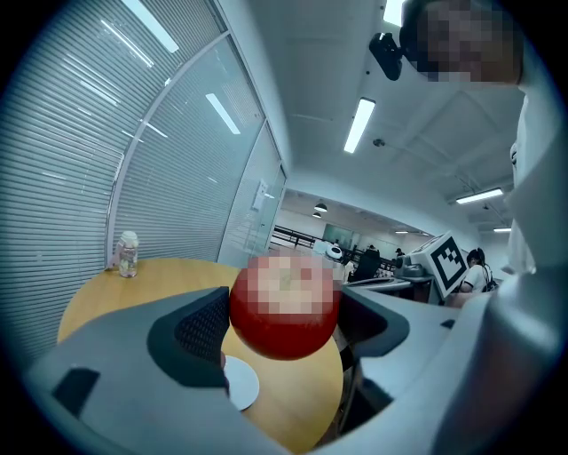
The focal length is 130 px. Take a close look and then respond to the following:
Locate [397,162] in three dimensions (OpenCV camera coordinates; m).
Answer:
(2.858, -1.622, 2.584)

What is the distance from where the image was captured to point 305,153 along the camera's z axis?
3.41m

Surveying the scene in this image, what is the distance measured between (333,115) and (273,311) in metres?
3.21

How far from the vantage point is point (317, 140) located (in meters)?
3.13

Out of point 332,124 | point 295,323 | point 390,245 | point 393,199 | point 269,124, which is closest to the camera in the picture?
point 295,323

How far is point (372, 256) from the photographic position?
2.75 m

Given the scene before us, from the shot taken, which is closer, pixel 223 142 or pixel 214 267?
pixel 214 267

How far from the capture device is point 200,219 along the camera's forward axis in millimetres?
1018

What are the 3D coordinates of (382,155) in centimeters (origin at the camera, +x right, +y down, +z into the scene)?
(242.8, -176.5, 263.9)

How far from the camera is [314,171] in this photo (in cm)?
338.3

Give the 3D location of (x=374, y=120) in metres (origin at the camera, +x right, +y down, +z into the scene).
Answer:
(1.696, -1.974, 1.809)

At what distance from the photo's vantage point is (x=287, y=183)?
3.44m

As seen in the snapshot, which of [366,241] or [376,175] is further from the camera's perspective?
[366,241]

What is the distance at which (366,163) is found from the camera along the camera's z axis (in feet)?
10.55

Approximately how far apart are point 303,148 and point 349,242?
12.020 ft

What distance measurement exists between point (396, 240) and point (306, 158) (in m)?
4.83

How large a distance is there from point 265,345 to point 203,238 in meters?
1.28

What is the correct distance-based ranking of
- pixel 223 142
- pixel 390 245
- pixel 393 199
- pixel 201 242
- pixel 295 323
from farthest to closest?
pixel 390 245 → pixel 393 199 → pixel 201 242 → pixel 223 142 → pixel 295 323

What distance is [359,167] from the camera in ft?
10.66

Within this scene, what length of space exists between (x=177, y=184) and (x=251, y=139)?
0.99 m

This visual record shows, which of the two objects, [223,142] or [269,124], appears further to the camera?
[269,124]

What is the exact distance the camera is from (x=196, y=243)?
3.413 feet

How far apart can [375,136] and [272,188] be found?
2484mm
